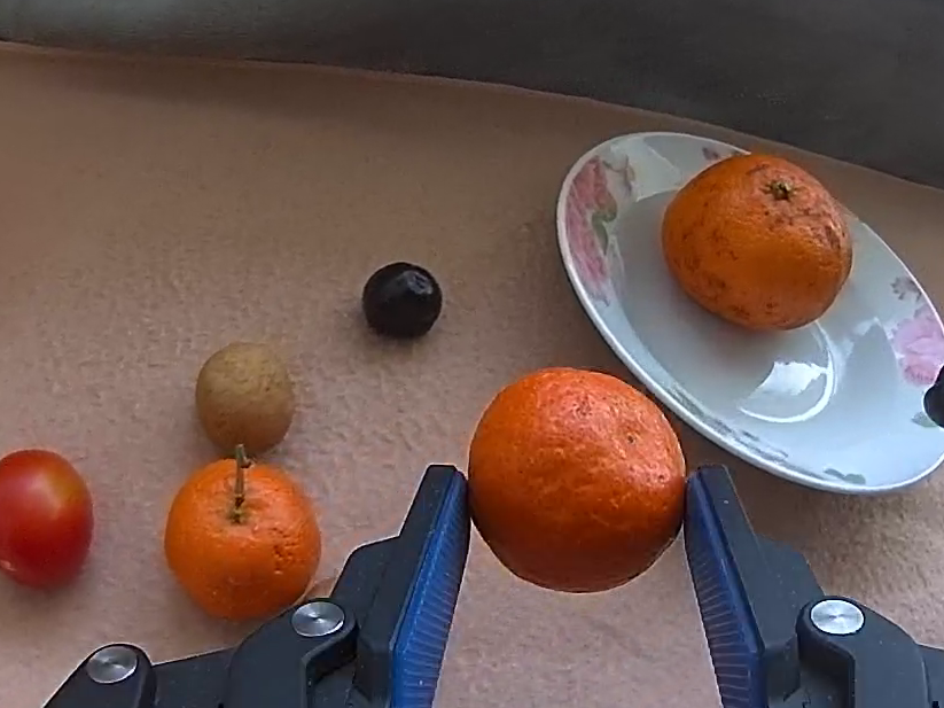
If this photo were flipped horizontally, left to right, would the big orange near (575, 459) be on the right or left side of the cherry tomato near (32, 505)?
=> left
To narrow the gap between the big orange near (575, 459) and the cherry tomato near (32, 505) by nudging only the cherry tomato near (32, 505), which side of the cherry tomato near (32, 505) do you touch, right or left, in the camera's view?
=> left
